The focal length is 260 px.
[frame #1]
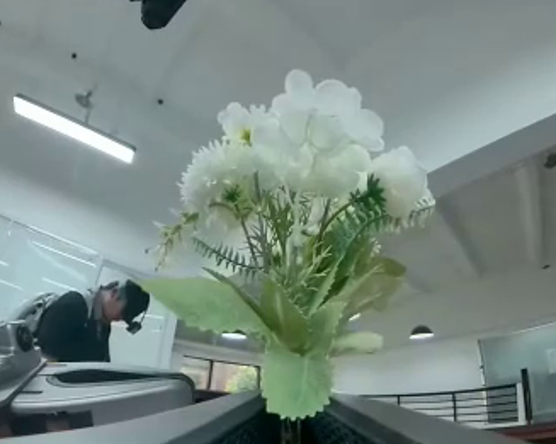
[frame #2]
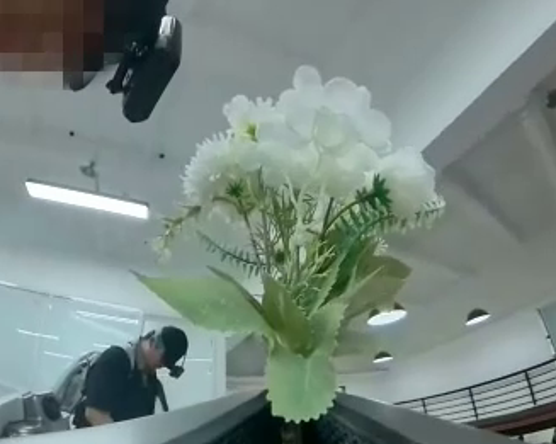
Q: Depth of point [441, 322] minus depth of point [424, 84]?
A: It's 408 cm farther away.
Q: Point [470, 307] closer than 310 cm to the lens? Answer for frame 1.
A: Nope.
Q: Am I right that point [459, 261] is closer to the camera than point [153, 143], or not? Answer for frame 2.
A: Nope.
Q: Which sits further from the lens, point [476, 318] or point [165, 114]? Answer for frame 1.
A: It's point [476, 318].
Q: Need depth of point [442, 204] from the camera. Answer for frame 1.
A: It's about 297 cm away.
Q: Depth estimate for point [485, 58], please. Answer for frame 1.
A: Point [485, 58] sits about 111 cm away.
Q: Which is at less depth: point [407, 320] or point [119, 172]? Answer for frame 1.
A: point [119, 172]
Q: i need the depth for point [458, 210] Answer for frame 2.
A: I'd say 312 cm.
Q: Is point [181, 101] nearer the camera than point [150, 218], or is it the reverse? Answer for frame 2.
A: Point [181, 101].
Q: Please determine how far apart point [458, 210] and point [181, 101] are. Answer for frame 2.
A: That's roughly 359 cm.
